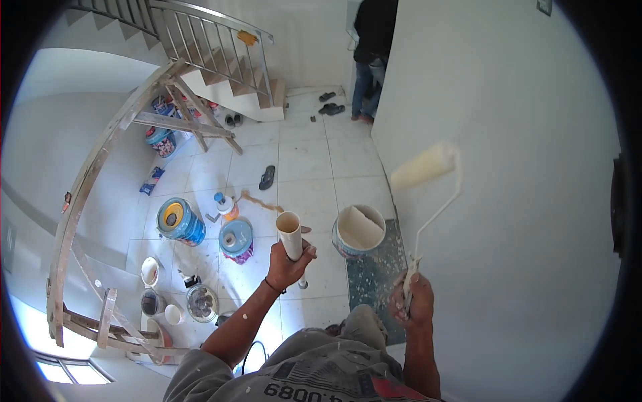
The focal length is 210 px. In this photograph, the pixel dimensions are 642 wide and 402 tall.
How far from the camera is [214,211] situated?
1.72 m

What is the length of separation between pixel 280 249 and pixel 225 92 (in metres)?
2.24

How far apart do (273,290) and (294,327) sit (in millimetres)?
1133

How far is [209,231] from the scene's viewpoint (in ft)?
5.44

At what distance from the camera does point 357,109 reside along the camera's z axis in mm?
2123

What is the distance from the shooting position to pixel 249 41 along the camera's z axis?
1332 millimetres

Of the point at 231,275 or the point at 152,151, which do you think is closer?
the point at 231,275

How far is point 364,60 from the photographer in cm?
146.7

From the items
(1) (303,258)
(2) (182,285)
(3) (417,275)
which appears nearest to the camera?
(3) (417,275)

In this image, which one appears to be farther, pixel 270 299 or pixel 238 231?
pixel 238 231

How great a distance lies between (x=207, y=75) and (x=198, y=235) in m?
1.66

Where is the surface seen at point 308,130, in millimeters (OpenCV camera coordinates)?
(-69, -845, 2165)

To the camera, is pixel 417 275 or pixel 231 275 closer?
pixel 417 275

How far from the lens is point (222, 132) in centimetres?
155.9

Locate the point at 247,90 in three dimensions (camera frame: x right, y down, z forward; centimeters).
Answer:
(-69.2, -121.3, 181.5)

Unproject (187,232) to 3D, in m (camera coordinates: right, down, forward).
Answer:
(-0.982, 0.201, 1.375)

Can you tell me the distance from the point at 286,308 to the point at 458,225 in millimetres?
1252

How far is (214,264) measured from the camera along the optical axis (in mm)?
1516

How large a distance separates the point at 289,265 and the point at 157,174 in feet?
8.18

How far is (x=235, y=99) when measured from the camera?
197.1cm

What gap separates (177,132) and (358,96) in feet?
7.99

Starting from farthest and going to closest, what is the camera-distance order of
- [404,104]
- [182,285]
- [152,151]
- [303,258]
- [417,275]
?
[152,151] → [182,285] → [404,104] → [303,258] → [417,275]

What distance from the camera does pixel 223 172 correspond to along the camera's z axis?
6.293 ft
